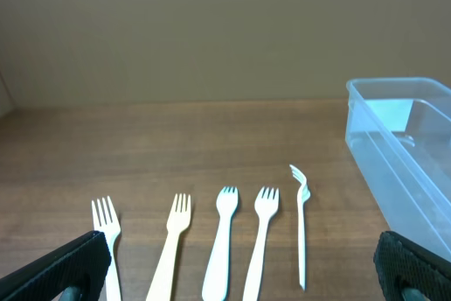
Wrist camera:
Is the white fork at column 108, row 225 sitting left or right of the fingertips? Left
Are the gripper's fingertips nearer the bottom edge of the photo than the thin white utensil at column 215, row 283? No
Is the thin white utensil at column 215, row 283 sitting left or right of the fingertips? Left
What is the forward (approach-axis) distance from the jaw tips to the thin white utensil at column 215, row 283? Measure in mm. 106 mm
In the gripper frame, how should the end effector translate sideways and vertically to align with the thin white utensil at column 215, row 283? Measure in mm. 26 mm left, 158 mm down
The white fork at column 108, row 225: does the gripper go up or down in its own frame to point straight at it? Down
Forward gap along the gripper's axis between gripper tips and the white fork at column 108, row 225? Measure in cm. 18.1 cm
